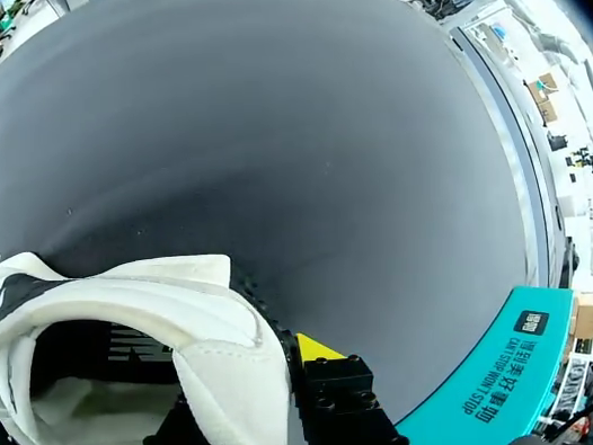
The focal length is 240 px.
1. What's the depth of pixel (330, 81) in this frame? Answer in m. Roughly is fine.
~0.19 m
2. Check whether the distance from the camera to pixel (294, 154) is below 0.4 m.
Yes
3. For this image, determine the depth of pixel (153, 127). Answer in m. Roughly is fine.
~0.14 m
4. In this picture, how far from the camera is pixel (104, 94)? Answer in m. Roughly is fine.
~0.12 m
